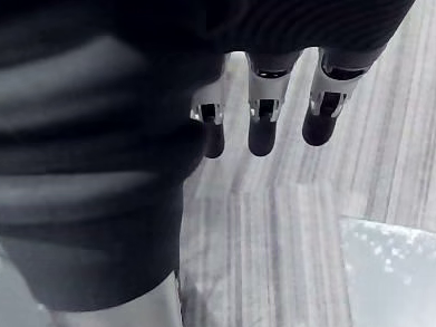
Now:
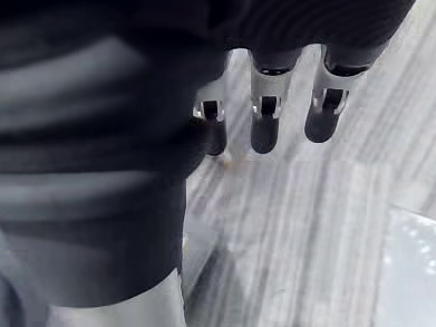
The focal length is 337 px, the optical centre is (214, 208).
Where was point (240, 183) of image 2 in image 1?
[195, 223]
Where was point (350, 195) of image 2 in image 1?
[301, 214]
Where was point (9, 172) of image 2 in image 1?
on the gripper
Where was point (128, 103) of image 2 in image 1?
on the gripper
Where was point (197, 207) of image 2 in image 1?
hidden
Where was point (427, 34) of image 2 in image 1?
hidden
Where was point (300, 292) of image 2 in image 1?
[277, 318]
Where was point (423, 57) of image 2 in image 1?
hidden
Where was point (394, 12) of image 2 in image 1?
on the gripper
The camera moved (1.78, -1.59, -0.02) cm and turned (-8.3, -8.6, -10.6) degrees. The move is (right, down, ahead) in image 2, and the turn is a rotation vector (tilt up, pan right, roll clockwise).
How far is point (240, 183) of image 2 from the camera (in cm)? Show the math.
In image 1: (195, 223)
Lens distortion: small
Without the rotation = (195, 223) rotated by (8.3, 8.6, 10.6) degrees = (248, 175)
Disparity in x = 248 - 240 = 8 px, too small to triangulate
Estimated depth ≈ 68.7 cm
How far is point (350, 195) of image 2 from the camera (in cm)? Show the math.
In image 1: (301, 214)
Lens distortion: small
Without the rotation = (301, 214) rotated by (8.3, 8.6, 10.6) degrees = (360, 186)
Disparity in x = 360 - 350 = 10 px
Pixels from centre = 360 - 214 = 146 px
Depth = (focal length × move right - pixels from centre × move ahead) / disparity = (337 × 1.78 - 146 × (-0.02)) / 10 = (599.86 - (-2.92)) / 10 = 602.78 / 10 = 60.3 cm
